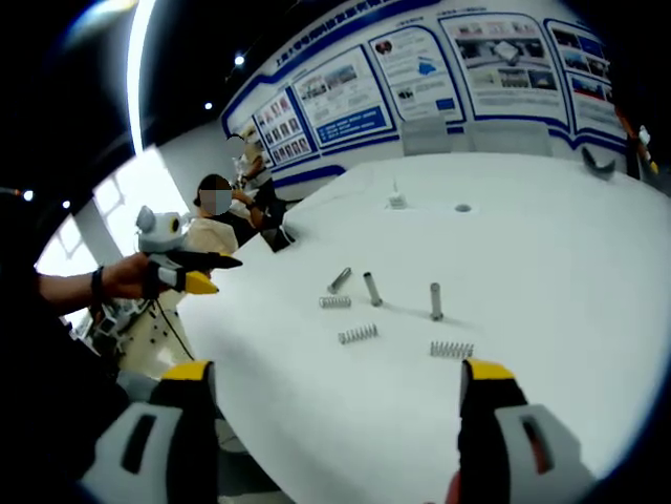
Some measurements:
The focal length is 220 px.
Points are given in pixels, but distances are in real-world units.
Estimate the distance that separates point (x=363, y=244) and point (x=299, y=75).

Somewhere around 2.81 m.

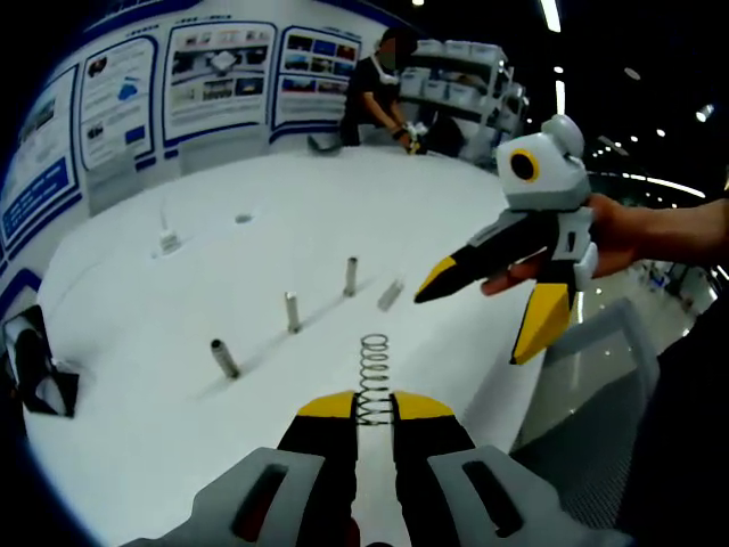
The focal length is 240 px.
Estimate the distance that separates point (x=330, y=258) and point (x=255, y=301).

Somewhere around 0.15 m.

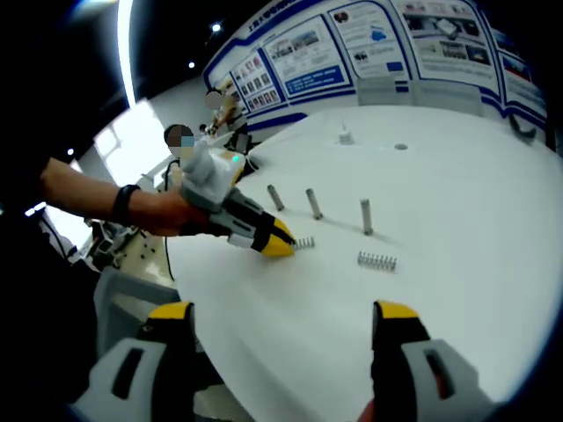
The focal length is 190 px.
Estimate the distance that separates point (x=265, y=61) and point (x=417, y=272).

Somewhere around 3.22 m.

